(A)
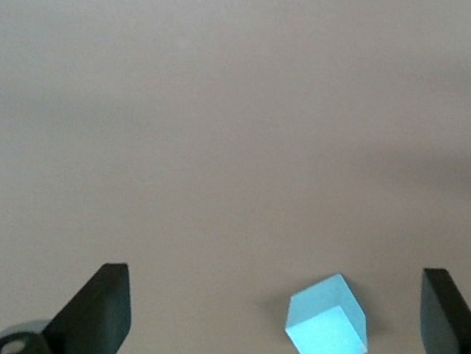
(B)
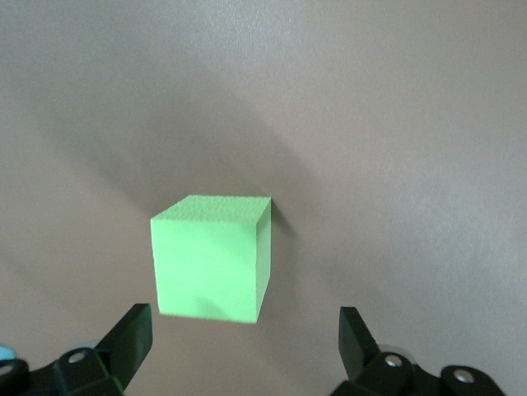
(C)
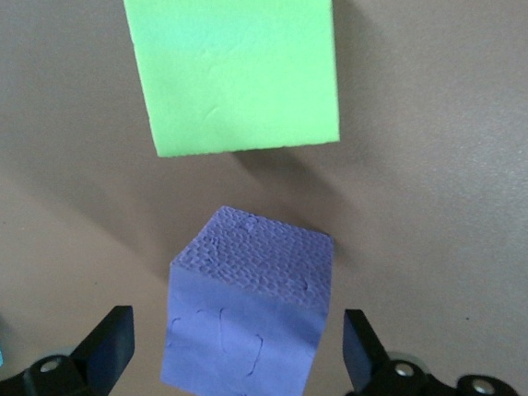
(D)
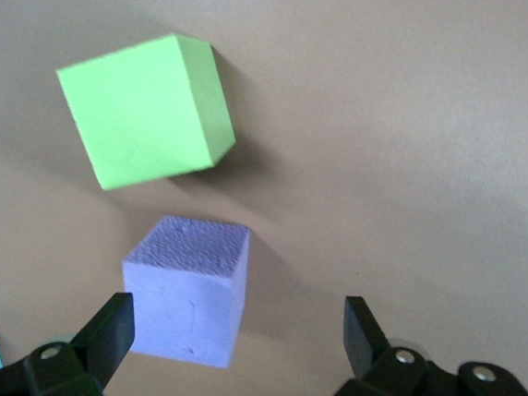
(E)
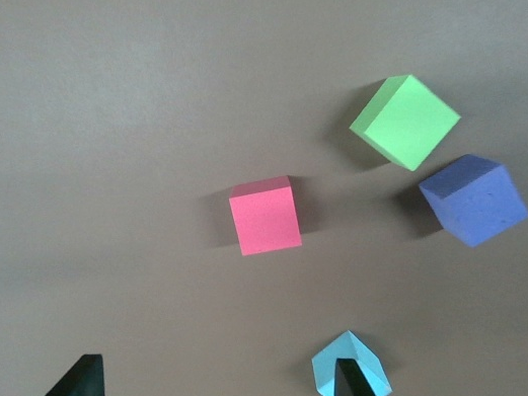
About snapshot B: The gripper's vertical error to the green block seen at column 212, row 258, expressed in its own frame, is 30 millimetres up.
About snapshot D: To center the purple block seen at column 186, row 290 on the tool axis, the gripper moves 30 millimetres left and 0 millimetres up.
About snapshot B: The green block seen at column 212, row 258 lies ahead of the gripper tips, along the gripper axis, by 15 millimetres.
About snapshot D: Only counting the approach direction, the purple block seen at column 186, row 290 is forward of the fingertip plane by 26 millimetres.
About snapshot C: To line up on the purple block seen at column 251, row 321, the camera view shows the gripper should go up.
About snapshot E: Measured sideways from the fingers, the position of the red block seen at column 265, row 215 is 30 millimetres right.
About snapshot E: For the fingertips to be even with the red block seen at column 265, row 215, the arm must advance 217 millimetres.
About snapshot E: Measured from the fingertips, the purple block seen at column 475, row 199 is 316 millimetres away.
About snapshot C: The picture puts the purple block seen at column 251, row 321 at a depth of 132 millimetres.
